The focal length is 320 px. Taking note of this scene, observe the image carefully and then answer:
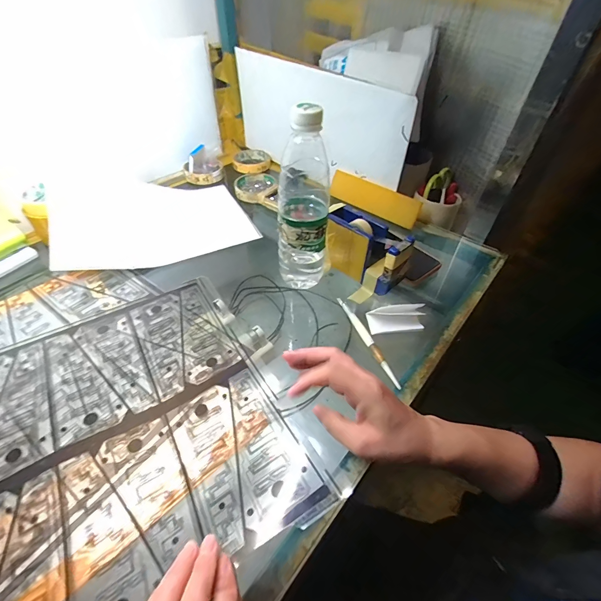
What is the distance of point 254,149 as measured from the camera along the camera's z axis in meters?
0.81

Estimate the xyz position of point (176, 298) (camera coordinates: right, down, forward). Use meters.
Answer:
(-0.172, -0.002, 0.452)

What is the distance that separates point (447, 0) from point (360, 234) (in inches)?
16.69

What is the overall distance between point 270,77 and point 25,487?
0.74 m

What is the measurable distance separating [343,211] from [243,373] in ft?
0.88

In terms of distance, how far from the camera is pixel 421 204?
22.42 inches

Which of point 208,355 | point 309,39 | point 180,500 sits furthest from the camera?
point 309,39

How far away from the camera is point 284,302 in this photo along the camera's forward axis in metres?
0.67

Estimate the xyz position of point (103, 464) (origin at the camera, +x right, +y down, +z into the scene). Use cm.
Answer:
(-18.2, 15.2, 30.0)

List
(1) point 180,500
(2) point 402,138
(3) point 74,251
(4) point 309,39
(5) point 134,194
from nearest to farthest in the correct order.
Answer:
1. (1) point 180,500
2. (3) point 74,251
3. (2) point 402,138
4. (5) point 134,194
5. (4) point 309,39

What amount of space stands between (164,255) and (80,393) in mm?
239

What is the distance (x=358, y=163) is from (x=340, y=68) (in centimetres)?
19.5

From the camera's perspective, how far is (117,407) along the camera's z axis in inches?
13.35

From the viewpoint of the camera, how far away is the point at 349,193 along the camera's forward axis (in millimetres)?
659

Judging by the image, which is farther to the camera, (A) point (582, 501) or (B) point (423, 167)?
(B) point (423, 167)

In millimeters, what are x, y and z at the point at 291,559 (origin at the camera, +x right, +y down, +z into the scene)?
(-7, 207, 260)

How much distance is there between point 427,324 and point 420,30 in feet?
1.70

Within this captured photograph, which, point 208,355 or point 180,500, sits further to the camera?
point 208,355

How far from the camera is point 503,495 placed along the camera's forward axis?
1.003 ft

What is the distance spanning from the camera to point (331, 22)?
0.71m

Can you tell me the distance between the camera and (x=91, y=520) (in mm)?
270

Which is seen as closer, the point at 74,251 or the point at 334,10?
the point at 74,251

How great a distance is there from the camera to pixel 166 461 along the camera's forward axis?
302 mm
